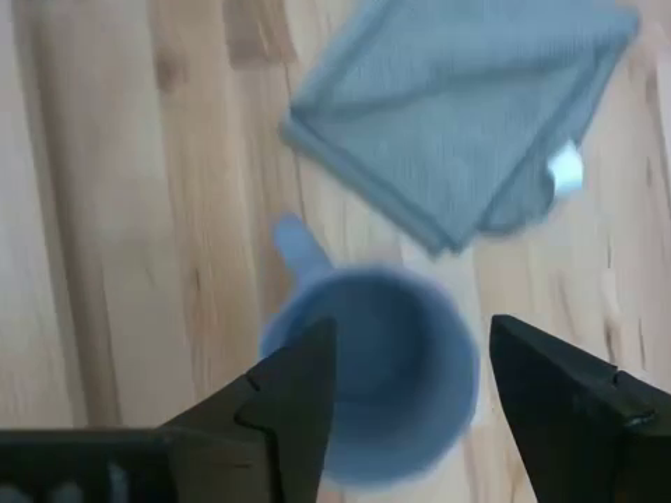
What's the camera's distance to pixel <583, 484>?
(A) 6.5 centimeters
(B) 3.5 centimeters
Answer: A
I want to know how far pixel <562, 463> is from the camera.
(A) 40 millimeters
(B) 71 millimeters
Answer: B
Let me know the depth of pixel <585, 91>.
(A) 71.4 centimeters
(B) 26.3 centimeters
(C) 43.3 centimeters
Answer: B
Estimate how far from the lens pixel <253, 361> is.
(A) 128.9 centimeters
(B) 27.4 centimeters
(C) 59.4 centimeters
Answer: B
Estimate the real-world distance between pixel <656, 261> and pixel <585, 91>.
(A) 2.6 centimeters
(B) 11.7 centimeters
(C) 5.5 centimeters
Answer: B
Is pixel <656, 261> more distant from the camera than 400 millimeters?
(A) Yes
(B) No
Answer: B
